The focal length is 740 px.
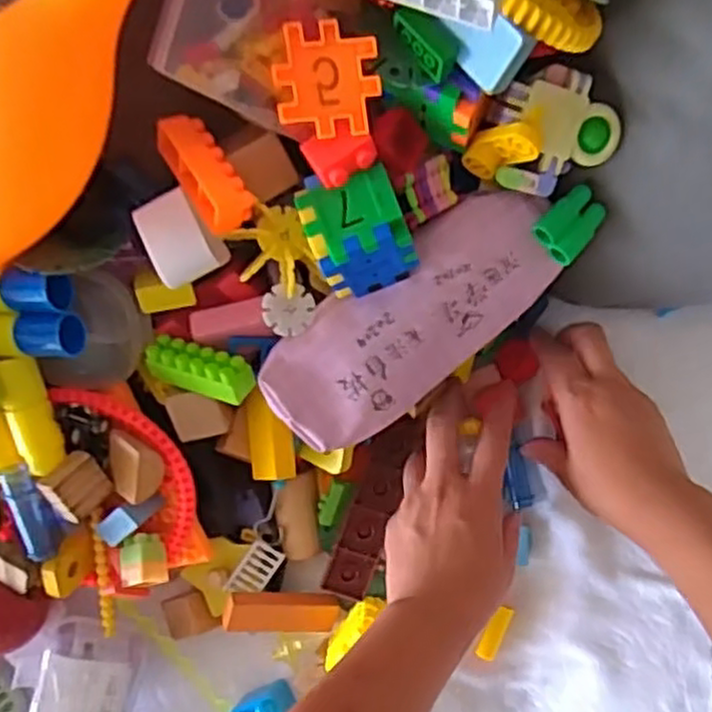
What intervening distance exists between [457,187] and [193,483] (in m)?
0.237

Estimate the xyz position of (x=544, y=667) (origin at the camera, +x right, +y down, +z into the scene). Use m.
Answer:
(0.136, 0.226, 0.505)

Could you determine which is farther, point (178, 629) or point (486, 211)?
point (178, 629)

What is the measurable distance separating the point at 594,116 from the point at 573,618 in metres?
0.326

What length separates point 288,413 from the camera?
0.426 meters

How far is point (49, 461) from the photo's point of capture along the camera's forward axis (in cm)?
44.1

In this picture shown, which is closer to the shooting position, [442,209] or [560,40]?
[560,40]

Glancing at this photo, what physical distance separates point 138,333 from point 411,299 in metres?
0.158

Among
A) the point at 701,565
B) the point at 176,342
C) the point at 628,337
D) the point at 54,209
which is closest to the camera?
the point at 701,565

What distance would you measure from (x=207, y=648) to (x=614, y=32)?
0.465 m

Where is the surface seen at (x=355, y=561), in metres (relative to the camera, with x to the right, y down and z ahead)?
(0.000, 0.141, 0.499)

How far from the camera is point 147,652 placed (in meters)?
0.513

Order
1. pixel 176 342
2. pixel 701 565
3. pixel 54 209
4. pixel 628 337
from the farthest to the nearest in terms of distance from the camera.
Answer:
pixel 628 337 > pixel 176 342 > pixel 54 209 > pixel 701 565

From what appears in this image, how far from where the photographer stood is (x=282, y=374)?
424 mm

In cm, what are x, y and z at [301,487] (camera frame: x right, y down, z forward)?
(-3.6, 9.1, 50.9)

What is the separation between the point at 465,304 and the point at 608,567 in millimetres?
218

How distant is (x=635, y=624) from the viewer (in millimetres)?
485

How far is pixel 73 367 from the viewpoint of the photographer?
1.476 ft

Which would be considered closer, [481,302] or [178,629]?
[481,302]

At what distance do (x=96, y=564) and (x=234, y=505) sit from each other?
0.304 feet

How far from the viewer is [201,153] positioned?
0.404 m

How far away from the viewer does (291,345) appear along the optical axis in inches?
16.80

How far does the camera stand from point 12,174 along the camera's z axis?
38.0 centimetres
